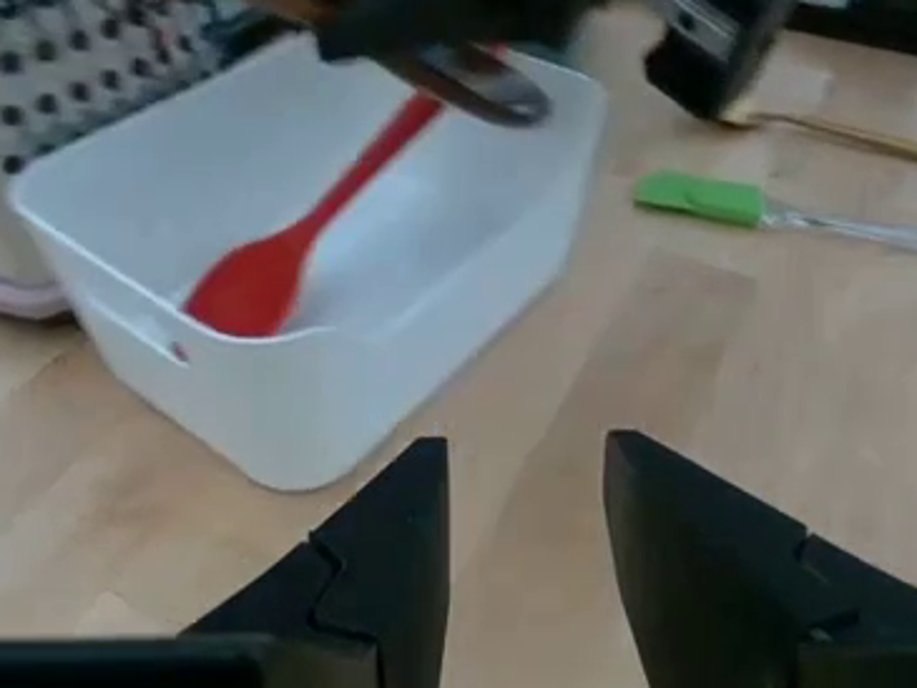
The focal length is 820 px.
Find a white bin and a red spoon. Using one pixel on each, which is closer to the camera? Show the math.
White bin: pixel (385, 350), depth ≈ 25.9 cm
Red spoon: pixel (305, 239), depth ≈ 32.4 cm
Comparison: 25.9 < 32.4
Closer to the camera: white bin
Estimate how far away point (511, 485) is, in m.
0.282
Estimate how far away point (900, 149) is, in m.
0.439
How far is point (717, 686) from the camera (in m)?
0.072
